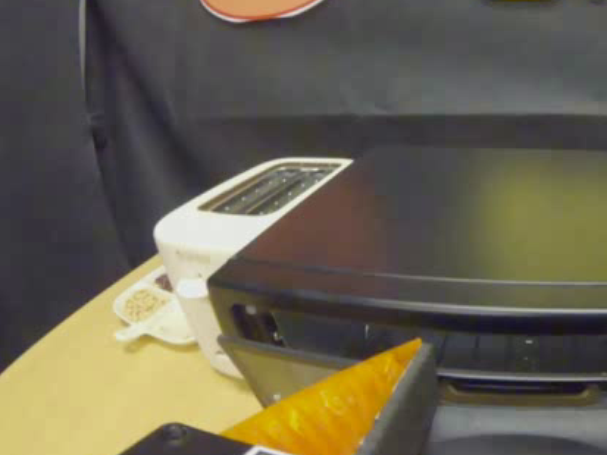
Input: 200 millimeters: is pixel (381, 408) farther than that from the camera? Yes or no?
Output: no
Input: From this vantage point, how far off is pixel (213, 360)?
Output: 375 millimeters
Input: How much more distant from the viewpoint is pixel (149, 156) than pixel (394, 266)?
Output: 652 millimeters
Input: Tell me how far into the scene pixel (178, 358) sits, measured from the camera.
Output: 435 millimeters
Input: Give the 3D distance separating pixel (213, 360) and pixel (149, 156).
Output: 564 millimeters
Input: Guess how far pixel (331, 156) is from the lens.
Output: 657 millimeters
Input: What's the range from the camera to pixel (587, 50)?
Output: 469 millimeters
